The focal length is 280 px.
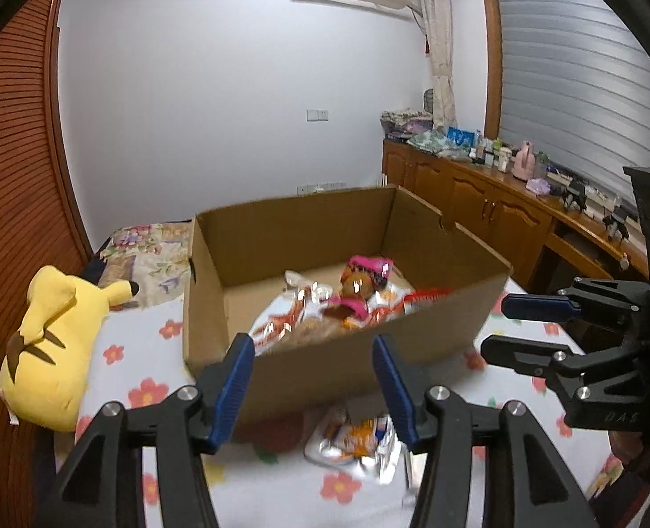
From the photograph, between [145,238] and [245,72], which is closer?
[145,238]

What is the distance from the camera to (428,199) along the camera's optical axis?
1818mm

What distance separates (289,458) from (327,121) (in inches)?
84.07

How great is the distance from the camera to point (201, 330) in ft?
0.673

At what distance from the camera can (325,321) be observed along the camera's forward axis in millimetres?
295

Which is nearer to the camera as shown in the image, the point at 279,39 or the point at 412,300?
the point at 412,300

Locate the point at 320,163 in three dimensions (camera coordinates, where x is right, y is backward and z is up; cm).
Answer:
(-2.8, -209.2, 80.6)

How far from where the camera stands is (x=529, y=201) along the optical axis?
1046mm

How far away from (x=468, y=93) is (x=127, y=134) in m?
2.489

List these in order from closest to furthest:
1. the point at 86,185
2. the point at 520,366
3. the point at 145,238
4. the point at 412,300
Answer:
the point at 520,366, the point at 412,300, the point at 145,238, the point at 86,185

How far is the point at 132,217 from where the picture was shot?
5.619ft

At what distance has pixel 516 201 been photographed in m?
1.124

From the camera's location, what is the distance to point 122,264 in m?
0.873

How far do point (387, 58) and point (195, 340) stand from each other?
95.43 inches

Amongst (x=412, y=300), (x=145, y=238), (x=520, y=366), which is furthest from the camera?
(x=145, y=238)

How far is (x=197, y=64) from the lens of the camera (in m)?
1.337

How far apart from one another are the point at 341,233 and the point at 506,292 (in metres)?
0.303

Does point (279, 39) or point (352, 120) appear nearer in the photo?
point (279, 39)

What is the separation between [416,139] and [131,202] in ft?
7.099

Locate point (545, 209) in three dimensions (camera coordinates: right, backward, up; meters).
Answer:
(1.045, -0.963, 0.258)

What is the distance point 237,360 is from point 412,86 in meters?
2.568

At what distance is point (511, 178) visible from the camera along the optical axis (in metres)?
1.316

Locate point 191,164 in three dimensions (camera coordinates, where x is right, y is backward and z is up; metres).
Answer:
(-0.953, -1.714, 0.722)
